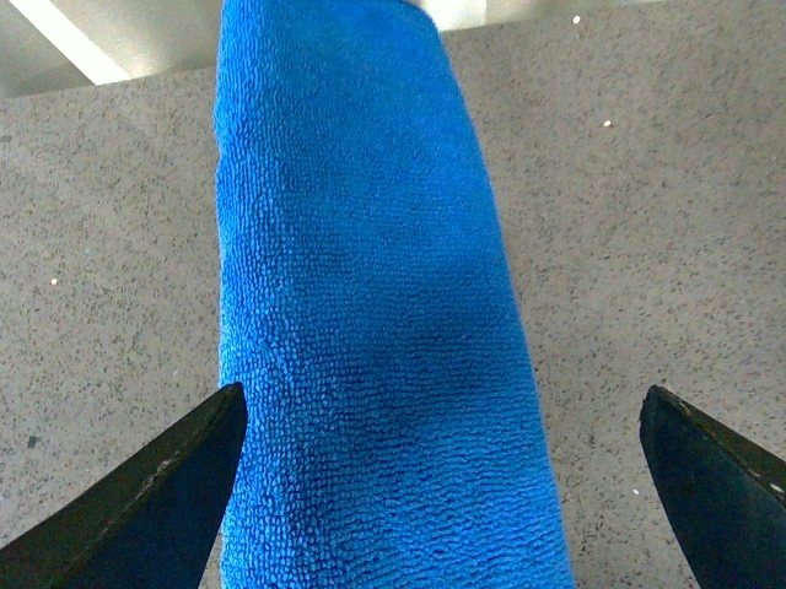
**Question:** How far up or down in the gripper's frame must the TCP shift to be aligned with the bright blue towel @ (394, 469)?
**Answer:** 4.1 centimeters down

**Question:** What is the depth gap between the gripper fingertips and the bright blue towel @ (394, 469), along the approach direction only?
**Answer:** 1.9 centimeters

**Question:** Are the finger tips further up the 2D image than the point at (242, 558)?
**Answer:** yes

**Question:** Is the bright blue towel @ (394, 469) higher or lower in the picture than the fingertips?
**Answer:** lower

